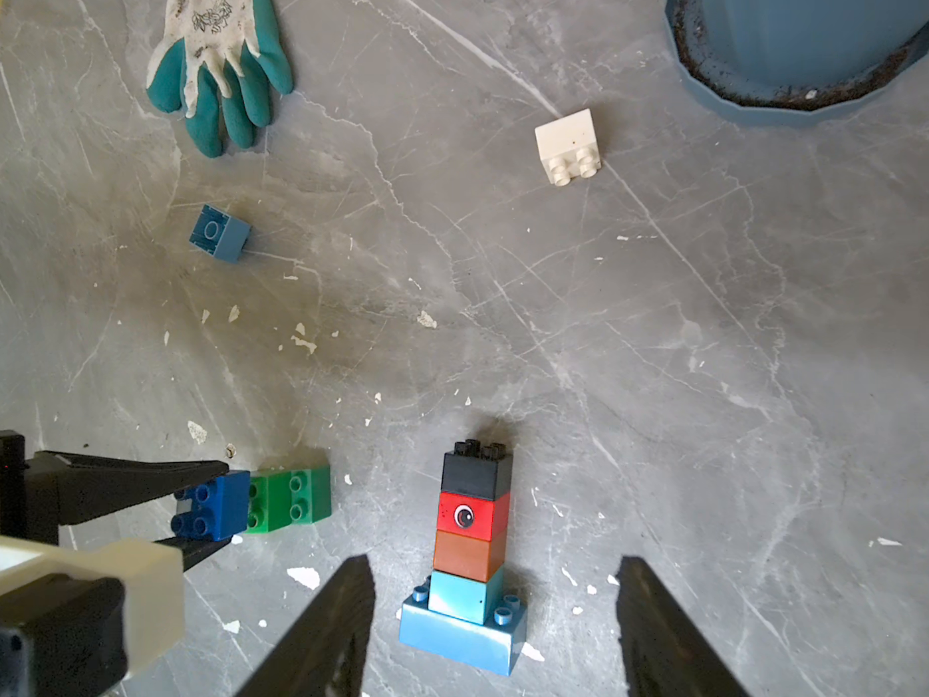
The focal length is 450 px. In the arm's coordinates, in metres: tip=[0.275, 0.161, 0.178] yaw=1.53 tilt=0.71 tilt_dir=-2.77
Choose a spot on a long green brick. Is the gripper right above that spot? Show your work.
Long green brick: pixel (302, 499)
Going straight down, the gripper lands at: (584, 476)
Error right in the image ≈ -0.170 m
Error up in the image ≈ -0.018 m
Image right, in the arm's axes = (cos(yaw), sin(yaw)) = (cos(1.53), sin(1.53)) = (0.041, 0.999)
Image up, in the arm's axes = (-sin(yaw), cos(yaw)) = (-0.999, 0.041)
Move = error right × image right + error up × image up = -0.170 × (0.041, 0.999) + (-0.018) × (-0.999, 0.041) = (0.011, -0.171) m
Goal = tip + move = (0.275, 0.161) + (0.011, -0.171) = (0.286, -0.010) m
Length of the move = √(0.011² + (-0.171)²) = 0.171 m
Lined up (within 0.02 m)? 0.171 ≥ 0.02, so no
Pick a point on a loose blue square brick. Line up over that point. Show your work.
Loose blue square brick: pixel (220, 233)
Going straight down, the gripper lands at: (584, 476)
Error right in the image ≈ -0.267 m
Error up in the image ≈ 0.156 m
Image right, in the arm's axes = (cos(yaw), sin(yaw)) = (cos(1.53), sin(1.53)) = (0.041, 0.999)
Image up, in the arm's axes = (-sin(yaw), cos(yaw)) = (-0.999, 0.041)
Move = error right × image right + error up × image up = -0.267 × (0.041, 0.999) + 0.156 × (-0.999, 0.041) = (-0.167, -0.260) m
Goal = tip + move = (0.275, 0.161) + (-0.167, -0.260) = (0.108, -0.099) m
Length of the move = √((-0.167)² + (-0.260)²) = 0.309 m
Already lined up (within 0.02 m)? 0.309 ≥ 0.02, so no
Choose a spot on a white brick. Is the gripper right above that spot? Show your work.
White brick: pixel (567, 145)
Going straight down, the gripper lands at: (584, 476)
Error right in the image ≈ 0.000 m
Error up in the image ≈ 0.171 m
Image right, in the arm's axes = (cos(yaw), sin(yaw)) = (cos(1.53), sin(1.53)) = (0.041, 0.999)
Image up, in the arm's axes = (-sin(yaw), cos(yaw)) = (-0.999, 0.041)
Move = error right × image right + error up × image up = 0.000 × (0.041, 0.999) + 0.171 × (-0.999, 0.041) = (-0.171, 0.007) m
Goal = tip + move = (0.275, 0.161) + (-0.171, 0.007) = (0.104, 0.168) m
Length of the move = √((-0.171)² + 0.007²) = 0.171 m
Lined up (within 0.02 m)? 0.171 ≥ 0.02, so no
